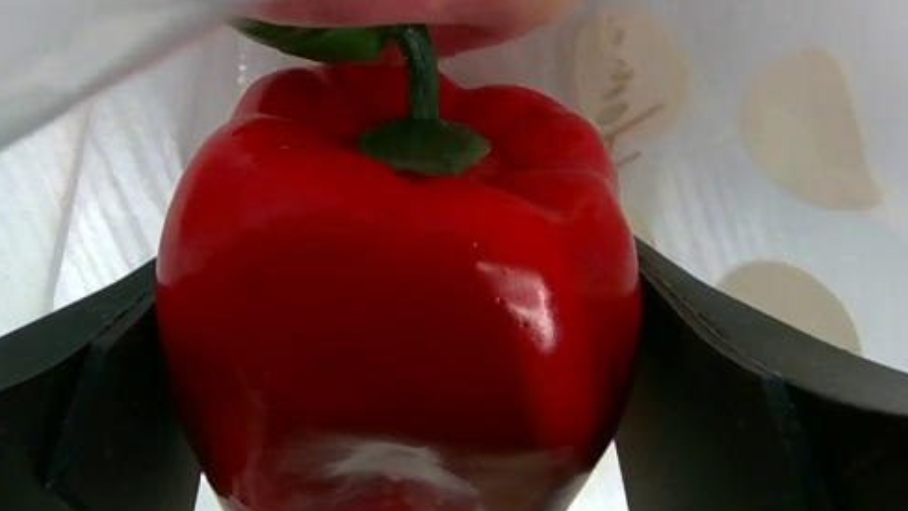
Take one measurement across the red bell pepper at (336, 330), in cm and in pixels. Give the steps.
Actual size ≈ 6.4 cm
Opposite edges: (169, 372), (634, 258)
Size in the image = √((634 − 169)² + (372 − 258)²) = 479 px
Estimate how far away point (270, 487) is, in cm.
9.6
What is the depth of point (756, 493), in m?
0.07
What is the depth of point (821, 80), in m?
0.15
